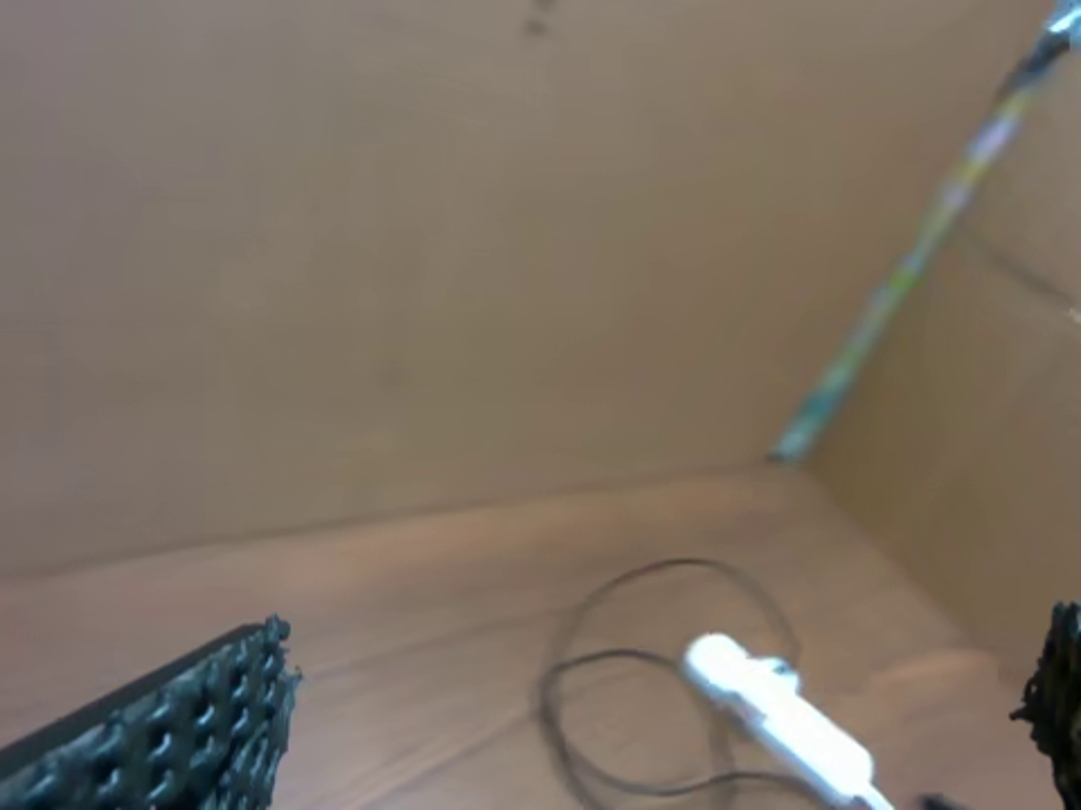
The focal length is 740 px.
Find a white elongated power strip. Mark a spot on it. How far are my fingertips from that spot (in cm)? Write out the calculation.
Where the fingertips would meet: pixel (632, 665), depth ≈ 9.5 cm
White elongated power strip: pixel (751, 685), depth ≈ 73.5 cm
Ahead = object depth − fingertip depth = 73.5 − 9.5 = 64.0 cm
Right of the fingertips ≈ 11.3 cm
Down from the fingertips ≈ 24.7 cm
Distance = √(ahead² + right² + down²) = √(64.0² + 11.3² + 24.7²) = 69.5 cm
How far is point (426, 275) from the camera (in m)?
0.640
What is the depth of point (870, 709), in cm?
85.1
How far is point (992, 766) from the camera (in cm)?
85.7
